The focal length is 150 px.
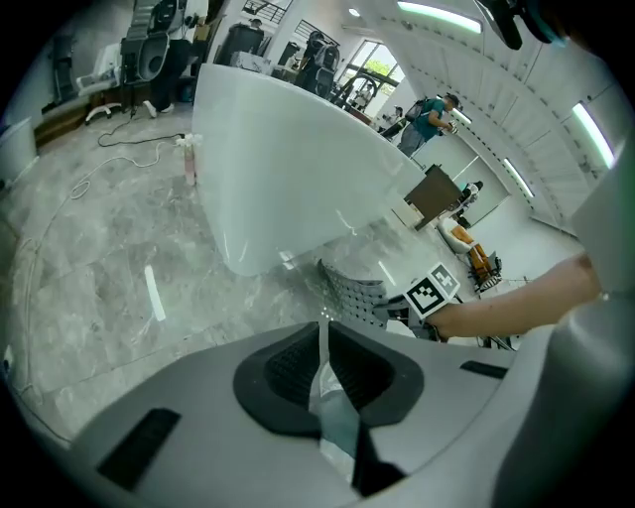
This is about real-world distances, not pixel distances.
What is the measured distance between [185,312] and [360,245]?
101.8cm

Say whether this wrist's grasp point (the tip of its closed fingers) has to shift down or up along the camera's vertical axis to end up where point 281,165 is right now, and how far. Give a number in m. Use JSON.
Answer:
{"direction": "up", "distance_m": 0.203}

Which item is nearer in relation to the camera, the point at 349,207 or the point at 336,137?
the point at 336,137

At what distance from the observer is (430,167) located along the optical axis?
13.872 ft

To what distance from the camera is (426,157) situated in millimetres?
4227

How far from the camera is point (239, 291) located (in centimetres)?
51.3

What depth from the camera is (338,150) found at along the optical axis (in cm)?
28.0

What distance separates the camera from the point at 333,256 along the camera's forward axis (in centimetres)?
84.5

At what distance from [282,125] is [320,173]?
0.500 feet

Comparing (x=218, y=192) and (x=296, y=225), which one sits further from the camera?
(x=296, y=225)

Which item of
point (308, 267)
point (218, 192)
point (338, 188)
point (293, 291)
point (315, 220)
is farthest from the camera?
point (308, 267)

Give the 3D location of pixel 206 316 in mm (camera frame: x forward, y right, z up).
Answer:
(413, -376, -225)

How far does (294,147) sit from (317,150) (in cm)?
5.3

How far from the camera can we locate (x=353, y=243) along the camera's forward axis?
3.300 feet

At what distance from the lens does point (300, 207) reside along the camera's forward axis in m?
0.398

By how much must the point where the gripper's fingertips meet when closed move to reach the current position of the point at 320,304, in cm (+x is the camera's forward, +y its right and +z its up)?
(53.6, 0.4, -19.1)

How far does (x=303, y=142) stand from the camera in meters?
0.217

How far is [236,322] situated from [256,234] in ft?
1.057

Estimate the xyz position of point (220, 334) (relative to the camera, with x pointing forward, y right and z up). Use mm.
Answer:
(405, -322, -283)

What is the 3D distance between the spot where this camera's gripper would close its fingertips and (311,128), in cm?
26.2

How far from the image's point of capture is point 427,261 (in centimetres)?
157.6

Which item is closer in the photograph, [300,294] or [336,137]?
[336,137]

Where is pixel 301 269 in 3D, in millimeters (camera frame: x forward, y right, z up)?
(694, -81, -93)

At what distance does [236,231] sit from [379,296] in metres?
0.408

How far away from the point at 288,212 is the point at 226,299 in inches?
15.05

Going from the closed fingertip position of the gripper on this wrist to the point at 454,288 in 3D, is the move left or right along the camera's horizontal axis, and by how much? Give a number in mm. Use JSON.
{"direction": "right", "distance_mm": 246}

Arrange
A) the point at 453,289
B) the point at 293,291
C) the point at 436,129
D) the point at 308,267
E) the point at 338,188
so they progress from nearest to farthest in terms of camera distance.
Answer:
1. the point at 453,289
2. the point at 338,188
3. the point at 293,291
4. the point at 308,267
5. the point at 436,129
